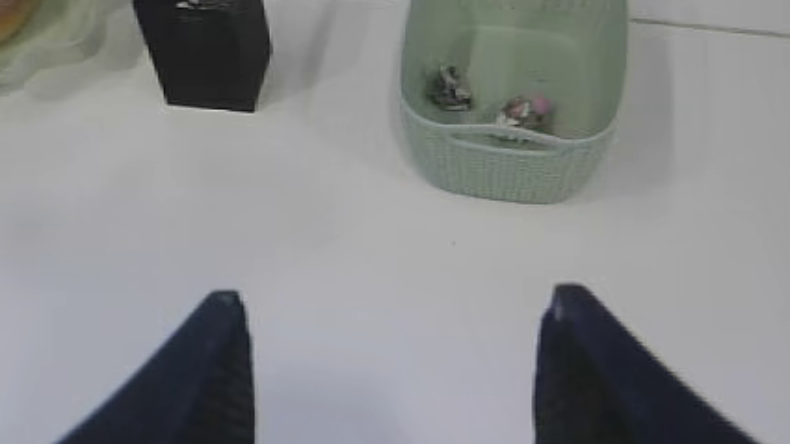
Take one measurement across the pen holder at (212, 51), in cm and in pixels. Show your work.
Actual size ≈ 9.1 cm
Edges: (146, 41), (265, 18)
Apparent size = √((265 − 146)² + (41 − 18)²) = 121 px
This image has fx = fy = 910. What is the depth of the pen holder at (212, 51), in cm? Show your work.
Distance from the camera = focal length × actual size / apparent size = 910 × 9.1 / 121 = 68.4 cm
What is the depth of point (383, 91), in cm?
72.7
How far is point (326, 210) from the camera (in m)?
0.655
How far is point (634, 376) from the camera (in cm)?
9.3
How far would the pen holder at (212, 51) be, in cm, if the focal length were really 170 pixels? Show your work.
Distance from the camera = focal length × actual size / apparent size = 170 × 9.1 / 121 = 12.8 cm
